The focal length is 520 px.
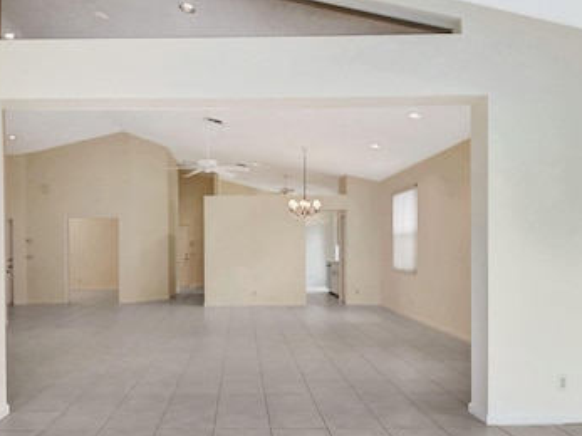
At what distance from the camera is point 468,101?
3.93 m

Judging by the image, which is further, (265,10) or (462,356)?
(462,356)

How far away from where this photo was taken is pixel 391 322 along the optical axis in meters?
8.60

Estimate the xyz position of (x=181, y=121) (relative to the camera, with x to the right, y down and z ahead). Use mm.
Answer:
(-1931, -1668, 8977)

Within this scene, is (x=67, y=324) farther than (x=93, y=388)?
Yes

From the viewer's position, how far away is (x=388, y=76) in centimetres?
378

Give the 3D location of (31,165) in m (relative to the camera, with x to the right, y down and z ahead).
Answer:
(-6.11, -1.23, 11.65)

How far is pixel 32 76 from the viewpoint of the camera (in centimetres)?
355

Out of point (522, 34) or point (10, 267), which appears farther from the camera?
point (10, 267)

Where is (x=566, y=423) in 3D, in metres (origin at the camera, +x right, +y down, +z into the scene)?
(1.92, 1.46, 3.74)

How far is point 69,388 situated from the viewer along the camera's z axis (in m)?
4.42

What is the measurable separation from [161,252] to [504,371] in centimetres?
993

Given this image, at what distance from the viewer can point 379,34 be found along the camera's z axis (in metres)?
3.88

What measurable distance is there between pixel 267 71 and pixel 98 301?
31.9 feet

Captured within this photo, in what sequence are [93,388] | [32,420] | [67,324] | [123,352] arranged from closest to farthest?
[32,420] < [93,388] < [123,352] < [67,324]

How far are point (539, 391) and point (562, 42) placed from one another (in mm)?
2444

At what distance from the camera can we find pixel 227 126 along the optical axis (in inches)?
336

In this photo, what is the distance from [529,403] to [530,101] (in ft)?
6.95

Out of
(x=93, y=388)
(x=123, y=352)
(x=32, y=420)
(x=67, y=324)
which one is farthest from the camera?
(x=67, y=324)

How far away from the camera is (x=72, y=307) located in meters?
10.6

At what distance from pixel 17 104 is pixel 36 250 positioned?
8.87m

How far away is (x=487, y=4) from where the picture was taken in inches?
149

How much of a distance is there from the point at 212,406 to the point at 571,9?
12.4ft
